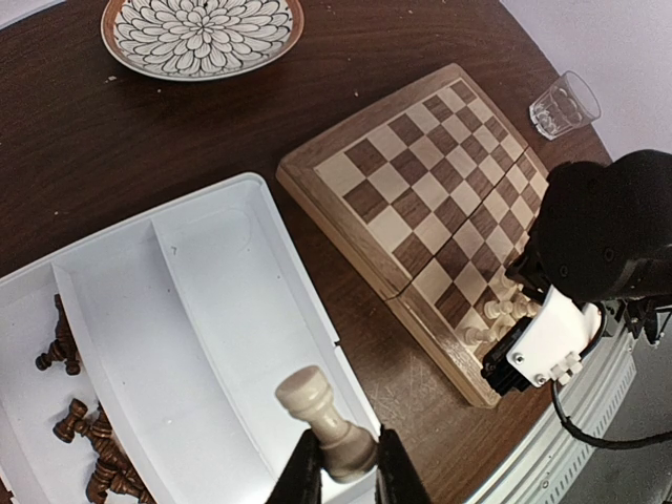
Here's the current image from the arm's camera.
Q1. is the surface at (61, 235) more distant from the lens than the surface at (211, 131)
True or false?
A1. False.

Q2. Distance from the surface at (351, 185) to the surface at (211, 131)?
A2. 13.2 centimetres.

Q3. Distance, the surface at (459, 404) to the surface at (286, 138)?
A3. 29.4 centimetres.

Q4. Distance of the surface at (270, 270) from the lens?
A4. 26.9 centimetres.

Q5. checking depth order, the surface at (459, 404) or the surface at (352, 439) nearer the camera?
A5. The surface at (352, 439).

Q6. How far away does the surface at (351, 185) sit from the point where this was shot?
A6. 28.7 centimetres.

Q7. What is the true 3D distance from the surface at (352, 439) to the surface at (61, 235)?
A7. 27.0 centimetres.

Q8. Report the depth value at the surface at (286, 138).
A8. 30.5 centimetres.

